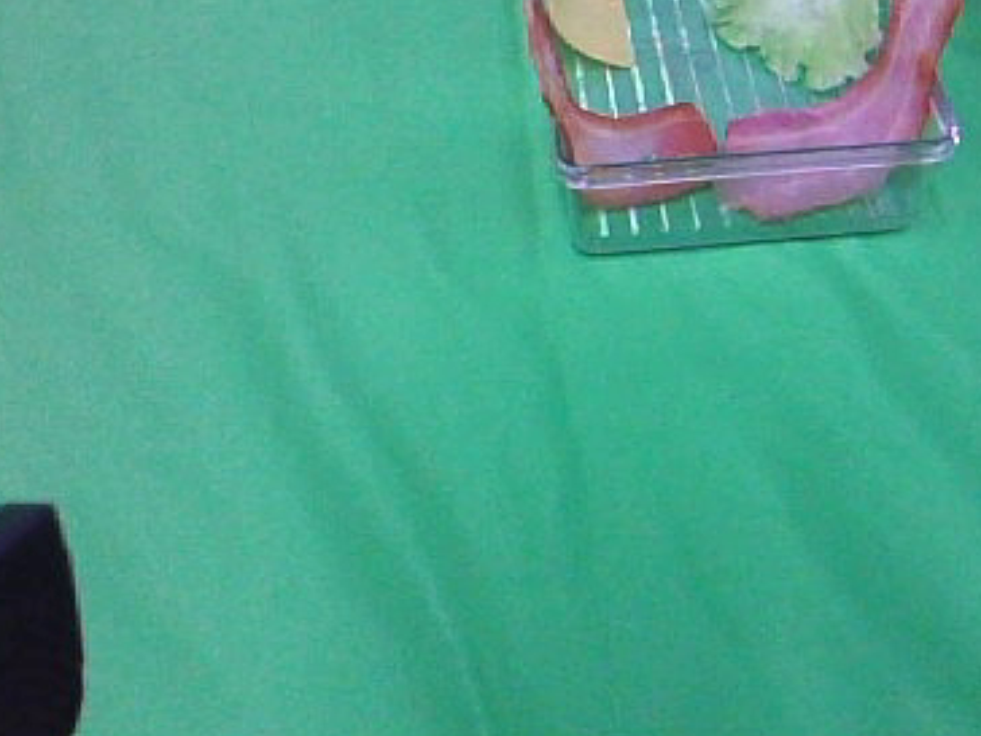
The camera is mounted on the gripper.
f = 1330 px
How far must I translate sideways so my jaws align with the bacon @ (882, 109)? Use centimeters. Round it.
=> right by 10
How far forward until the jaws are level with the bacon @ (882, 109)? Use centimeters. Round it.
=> 35
